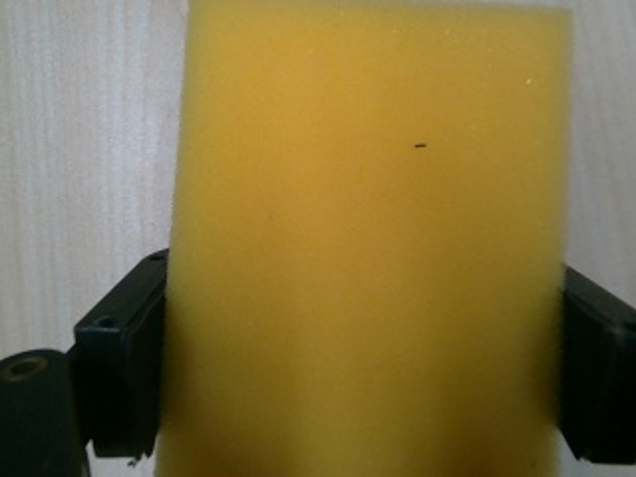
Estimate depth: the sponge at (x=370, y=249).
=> ~6.2 cm
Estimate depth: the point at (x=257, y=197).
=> ~6.2 cm
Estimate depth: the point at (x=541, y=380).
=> ~6.6 cm
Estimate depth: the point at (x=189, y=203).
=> ~6.5 cm
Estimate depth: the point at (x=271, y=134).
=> ~6.3 cm
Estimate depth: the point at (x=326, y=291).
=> ~6.2 cm
